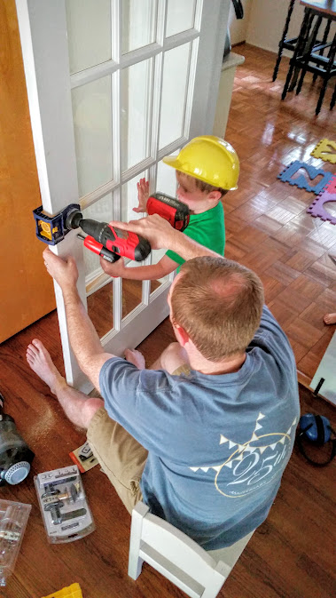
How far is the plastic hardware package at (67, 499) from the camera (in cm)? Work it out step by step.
Edges: (55, 469), (73, 541)
Physical size ≈ 23.0 cm
Size in the image = sqrt((73 - 55)^2 + (541 - 469)^2) = 74 px
Focal length ≈ 490 px
Distance from the camera = focal length * physical size / size in the image = 490 * 23.0 / 74 = 152.3 cm
